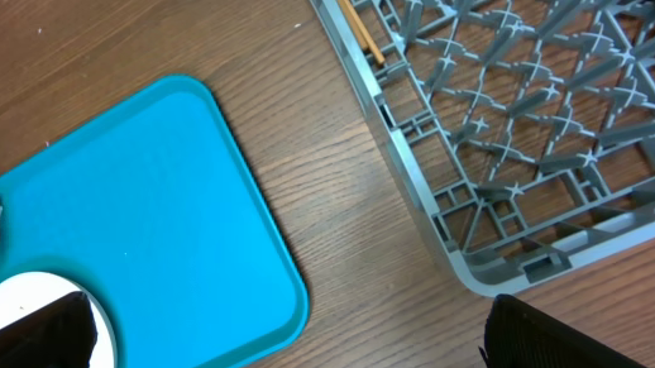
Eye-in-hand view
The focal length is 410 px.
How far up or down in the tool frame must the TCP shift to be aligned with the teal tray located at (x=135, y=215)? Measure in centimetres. Down by 16.7 cm.
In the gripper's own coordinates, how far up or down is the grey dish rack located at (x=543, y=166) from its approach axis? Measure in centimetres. Down by 7.7 cm.
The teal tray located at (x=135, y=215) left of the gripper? Yes.
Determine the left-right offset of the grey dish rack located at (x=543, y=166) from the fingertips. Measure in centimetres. Right by 22.0 cm.
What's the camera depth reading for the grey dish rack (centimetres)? 35.6 cm.
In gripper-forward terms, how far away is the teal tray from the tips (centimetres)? 31.5 cm.
